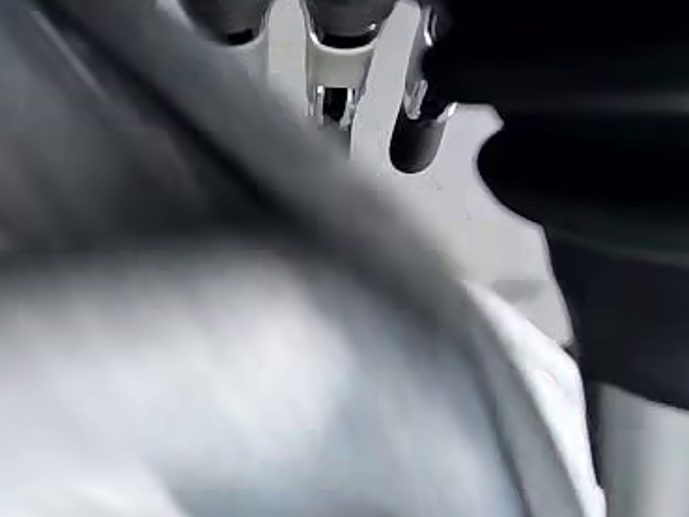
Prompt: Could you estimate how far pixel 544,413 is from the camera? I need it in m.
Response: 0.120 meters

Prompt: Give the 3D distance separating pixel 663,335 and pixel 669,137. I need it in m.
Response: 0.027 meters

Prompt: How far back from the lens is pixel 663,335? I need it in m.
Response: 0.080 meters

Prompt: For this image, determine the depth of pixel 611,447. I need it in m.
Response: 0.095 meters

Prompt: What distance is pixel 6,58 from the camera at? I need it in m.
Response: 0.100 meters

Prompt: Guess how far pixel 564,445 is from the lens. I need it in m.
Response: 0.122 meters

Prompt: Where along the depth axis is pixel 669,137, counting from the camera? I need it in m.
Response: 0.066 meters

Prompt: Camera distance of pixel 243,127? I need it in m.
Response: 0.107 meters

